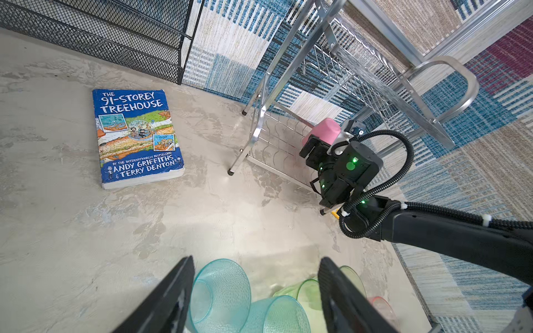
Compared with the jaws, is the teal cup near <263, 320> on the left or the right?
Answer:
Right, I think.
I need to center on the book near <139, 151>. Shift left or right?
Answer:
left
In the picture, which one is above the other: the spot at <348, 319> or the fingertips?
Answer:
In the picture, the fingertips are above the spot at <348, 319>.
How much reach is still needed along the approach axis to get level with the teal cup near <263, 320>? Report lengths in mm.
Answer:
Looks like 63 mm.
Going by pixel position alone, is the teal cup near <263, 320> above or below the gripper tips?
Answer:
In the camera image, the teal cup near <263, 320> is below the gripper tips.
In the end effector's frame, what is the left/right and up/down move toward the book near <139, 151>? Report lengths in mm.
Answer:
Go 211 mm to the left and 54 mm down.
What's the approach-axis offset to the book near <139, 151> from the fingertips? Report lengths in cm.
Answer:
It's 26 cm.
